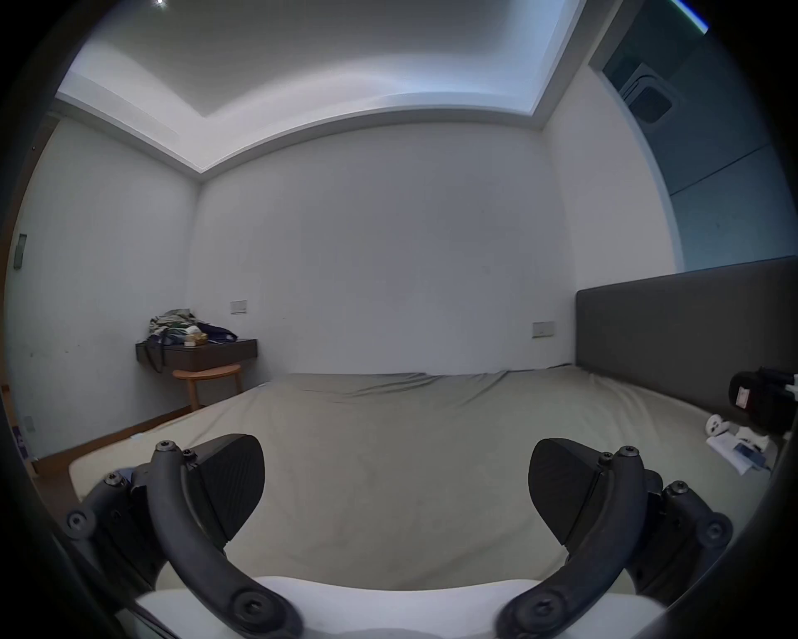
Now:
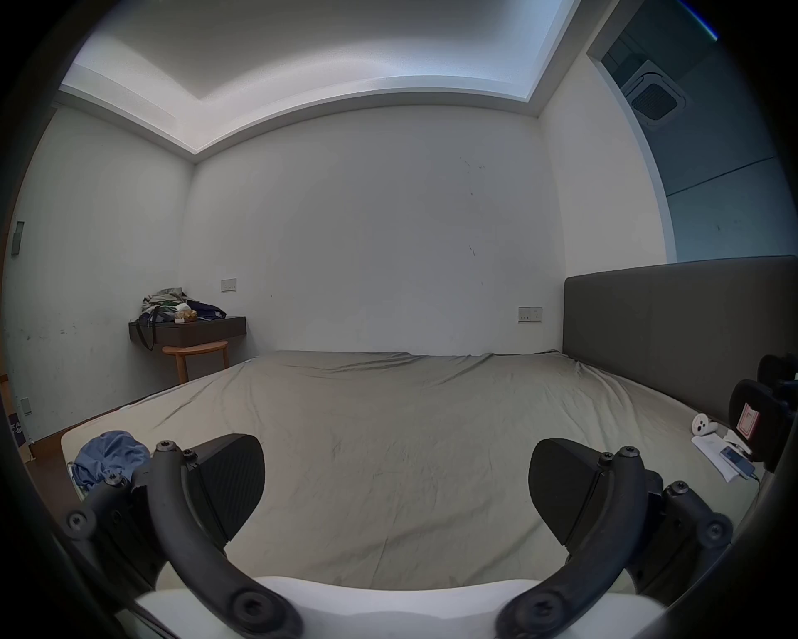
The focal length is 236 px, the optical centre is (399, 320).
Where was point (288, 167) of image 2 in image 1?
[297, 188]
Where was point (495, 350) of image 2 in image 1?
[511, 367]
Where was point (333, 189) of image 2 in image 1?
[343, 210]
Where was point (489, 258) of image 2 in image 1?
[501, 275]
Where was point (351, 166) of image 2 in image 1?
[360, 186]
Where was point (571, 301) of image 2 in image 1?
[583, 314]
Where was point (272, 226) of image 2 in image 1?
[282, 247]
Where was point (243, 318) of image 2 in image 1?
[255, 341]
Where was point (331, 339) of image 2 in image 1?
[346, 361]
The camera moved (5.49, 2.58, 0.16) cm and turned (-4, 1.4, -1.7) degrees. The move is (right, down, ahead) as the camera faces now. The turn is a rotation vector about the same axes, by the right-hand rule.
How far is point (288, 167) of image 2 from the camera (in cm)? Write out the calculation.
Same point in image 1: (297, 188)
Lens distortion: too large to triangulate
Estimated depth ≈ 144.2 cm
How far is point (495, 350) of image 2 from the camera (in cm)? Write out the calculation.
Same point in image 1: (511, 367)
Lens distortion: too large to triangulate
Estimated depth ≈ 143.7 cm
